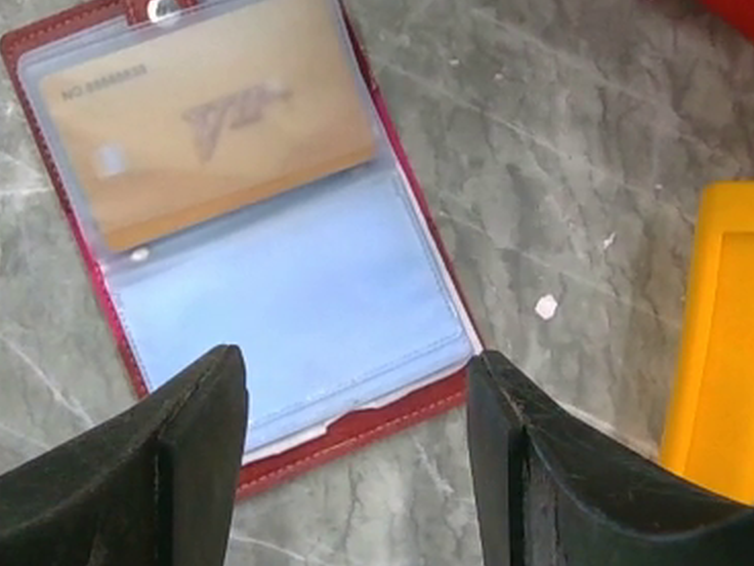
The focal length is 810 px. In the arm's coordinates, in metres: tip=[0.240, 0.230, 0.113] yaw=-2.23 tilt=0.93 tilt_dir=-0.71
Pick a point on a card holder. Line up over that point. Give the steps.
Card holder: pixel (310, 265)
Spot straight below the gripper: (354, 336)
Error right in the picture ≈ -0.013 m
Error up in the picture ≈ 0.022 m
Picture right, in the arm's axes = (cos(yaw), sin(yaw)) = (cos(-2.23), sin(-2.23)) = (-0.612, -0.790)
Picture up, in the arm's axes = (-sin(yaw), cos(yaw)) = (0.790, -0.612)
Move = error right × picture right + error up × picture up = -0.013 × (-0.612, -0.790) + 0.022 × (0.790, -0.612) = (0.025, -0.003) m
New position = tip + move = (0.240, 0.230) + (0.025, -0.003) = (0.265, 0.227) m
Length of the move = √(0.025² + (-0.003)²) = 0.025 m
Lined up already (within 0.02 m)? 0.025 ≥ 0.02, so no
